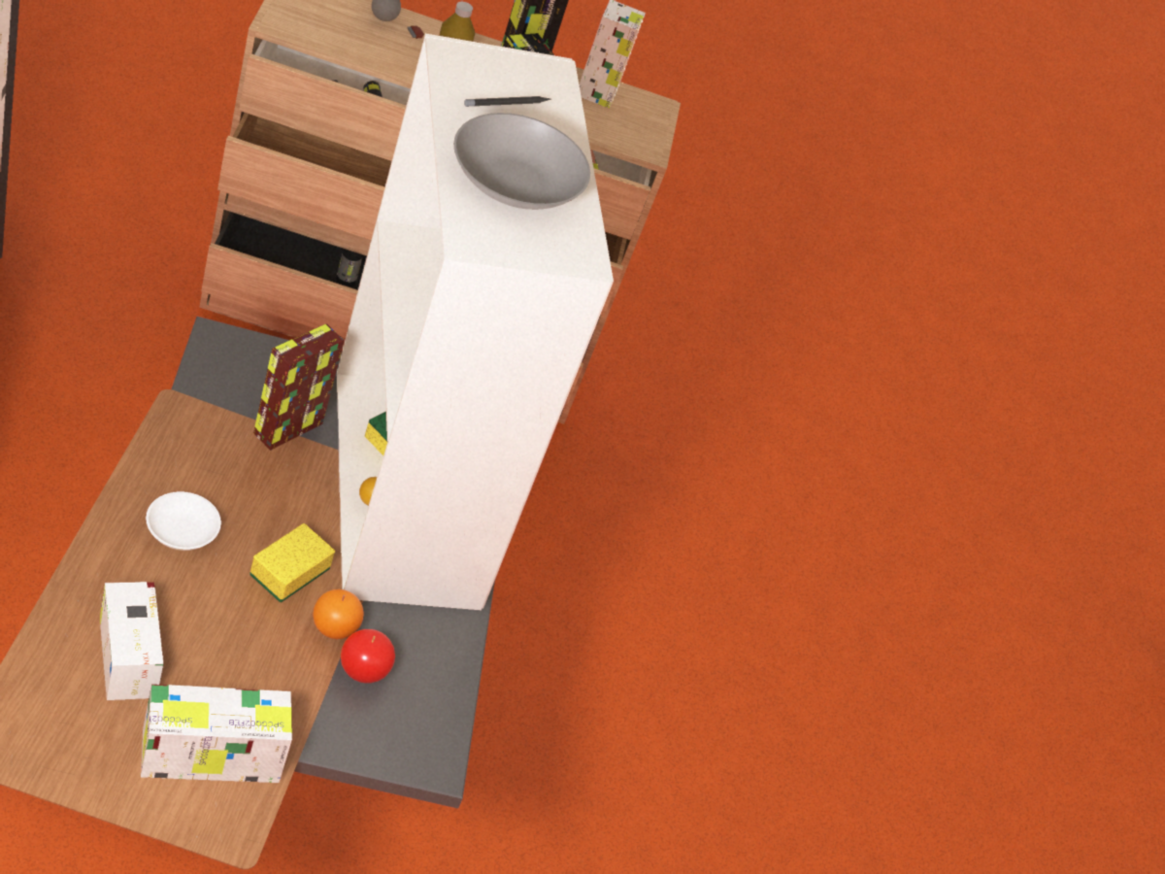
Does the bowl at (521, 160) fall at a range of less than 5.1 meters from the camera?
Yes
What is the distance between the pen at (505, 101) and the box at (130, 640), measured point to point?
0.79 meters
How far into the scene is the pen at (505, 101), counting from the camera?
2.16 meters
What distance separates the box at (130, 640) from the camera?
2.15 meters
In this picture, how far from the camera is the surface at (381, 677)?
2.27 meters
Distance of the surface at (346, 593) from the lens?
2.31 meters
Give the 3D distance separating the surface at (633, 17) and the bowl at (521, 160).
1.34 meters
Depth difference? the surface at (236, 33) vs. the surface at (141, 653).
2.34 meters
